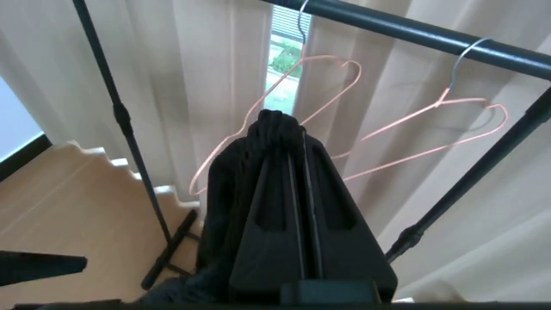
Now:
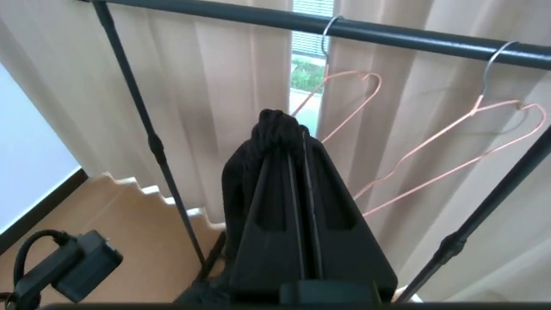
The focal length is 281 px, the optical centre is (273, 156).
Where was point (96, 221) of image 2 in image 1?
[58, 191]
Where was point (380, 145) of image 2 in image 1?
[352, 134]
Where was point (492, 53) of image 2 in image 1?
[464, 48]
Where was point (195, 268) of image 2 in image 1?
[159, 245]
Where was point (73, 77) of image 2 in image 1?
[34, 32]
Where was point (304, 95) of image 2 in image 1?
[277, 75]
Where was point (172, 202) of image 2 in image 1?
[139, 178]
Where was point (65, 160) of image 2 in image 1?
[24, 122]
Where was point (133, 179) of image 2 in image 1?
[102, 149]
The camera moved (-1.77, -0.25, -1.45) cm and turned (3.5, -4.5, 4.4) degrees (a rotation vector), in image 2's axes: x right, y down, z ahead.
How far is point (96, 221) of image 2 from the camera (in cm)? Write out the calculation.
Same point in image 1: (58, 191)
Lens distortion: small
With the camera's turn undone = (58, 191) rotated by (-3.5, 4.5, -4.4) degrees = (93, 221)
Disparity in x = 93 - 96 = -3 px, too small to triangulate
Depth: about 157.3 cm
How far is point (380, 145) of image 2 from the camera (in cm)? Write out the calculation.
Same point in image 1: (352, 134)
Lens distortion: small
With the camera's turn undone = (352, 134) rotated by (-3.5, 4.5, -4.4) degrees = (375, 144)
Disparity in x = 375 - 380 = -5 px, too small to triangulate
Depth: about 67.6 cm
